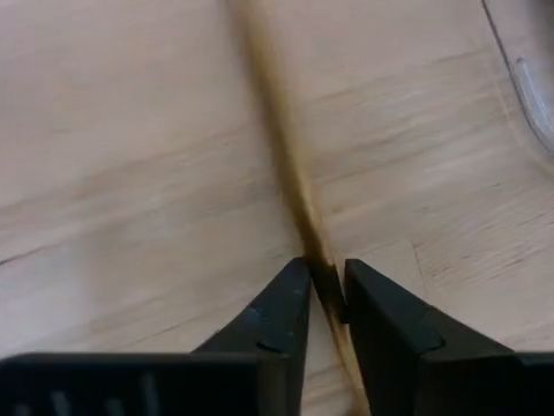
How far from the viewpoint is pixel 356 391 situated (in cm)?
11.1

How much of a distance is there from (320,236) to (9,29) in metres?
0.092

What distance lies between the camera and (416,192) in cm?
10.1

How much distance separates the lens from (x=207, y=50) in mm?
94

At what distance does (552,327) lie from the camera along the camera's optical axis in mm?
109

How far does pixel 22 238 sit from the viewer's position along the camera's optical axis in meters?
0.101

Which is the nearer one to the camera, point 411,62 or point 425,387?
point 425,387

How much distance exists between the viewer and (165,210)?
3.96 inches

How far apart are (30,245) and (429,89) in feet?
0.372

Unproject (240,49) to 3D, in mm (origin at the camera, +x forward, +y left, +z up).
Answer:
(95, 9, 40)

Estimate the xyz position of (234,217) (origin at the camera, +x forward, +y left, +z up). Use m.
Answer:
(0.101, 0.011, -0.003)

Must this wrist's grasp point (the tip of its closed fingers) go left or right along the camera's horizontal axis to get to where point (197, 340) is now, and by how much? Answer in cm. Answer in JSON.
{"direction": "left", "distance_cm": 3.8}

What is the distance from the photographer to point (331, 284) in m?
0.104

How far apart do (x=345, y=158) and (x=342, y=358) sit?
0.191 ft

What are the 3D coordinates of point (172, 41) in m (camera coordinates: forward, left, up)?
(0.094, 0.026, 0.041)

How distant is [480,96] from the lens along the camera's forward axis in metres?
0.097

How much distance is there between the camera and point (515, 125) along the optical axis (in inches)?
3.89

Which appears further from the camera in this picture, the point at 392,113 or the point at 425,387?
the point at 392,113

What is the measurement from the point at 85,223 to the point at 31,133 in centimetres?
2.6

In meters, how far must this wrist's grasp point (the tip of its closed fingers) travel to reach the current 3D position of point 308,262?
0.011

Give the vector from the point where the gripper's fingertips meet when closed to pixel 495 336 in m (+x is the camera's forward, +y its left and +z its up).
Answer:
(0.000, -0.051, -0.019)

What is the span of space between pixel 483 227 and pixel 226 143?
0.247 ft

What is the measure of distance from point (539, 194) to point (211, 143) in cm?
9.3

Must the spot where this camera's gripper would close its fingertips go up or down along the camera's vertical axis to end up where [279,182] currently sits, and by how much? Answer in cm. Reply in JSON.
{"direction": "up", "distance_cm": 2.7}
